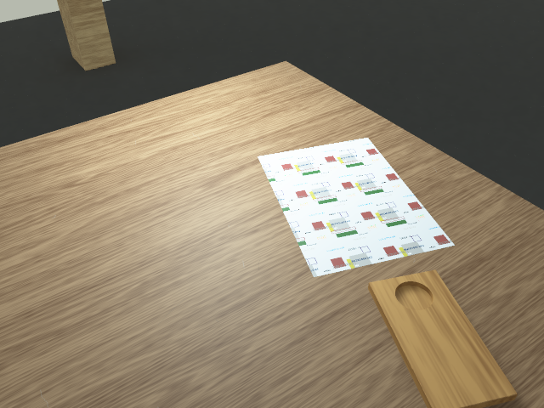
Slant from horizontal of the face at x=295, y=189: 0 deg
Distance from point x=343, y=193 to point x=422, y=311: 255 millimeters
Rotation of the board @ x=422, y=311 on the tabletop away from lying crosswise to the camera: 77 deg
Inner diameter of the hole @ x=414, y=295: 46 millimeters
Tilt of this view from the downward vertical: 51 deg
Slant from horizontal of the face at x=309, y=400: 0 deg
